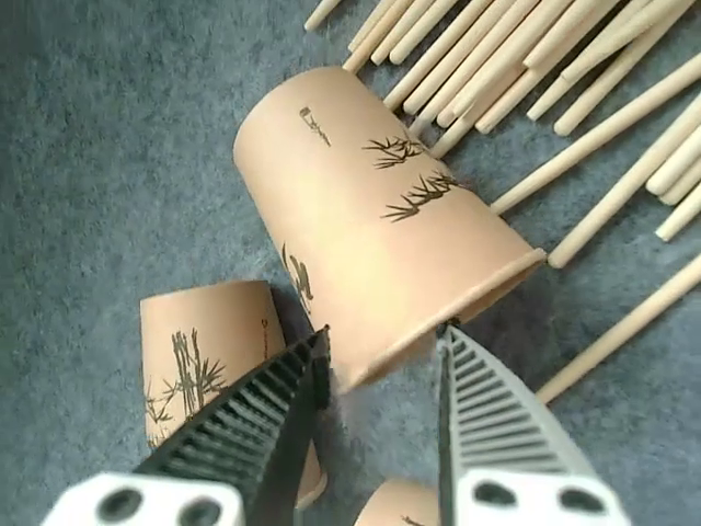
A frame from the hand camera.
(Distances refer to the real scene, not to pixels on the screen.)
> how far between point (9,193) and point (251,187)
approx. 9.1 inches
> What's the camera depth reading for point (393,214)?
approx. 5.3 inches
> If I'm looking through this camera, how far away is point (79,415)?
approx. 12.1 inches
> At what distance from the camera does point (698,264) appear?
approx. 5.8 inches
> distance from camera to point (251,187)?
approx. 6.4 inches
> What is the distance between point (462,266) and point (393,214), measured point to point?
approx. 0.9 inches
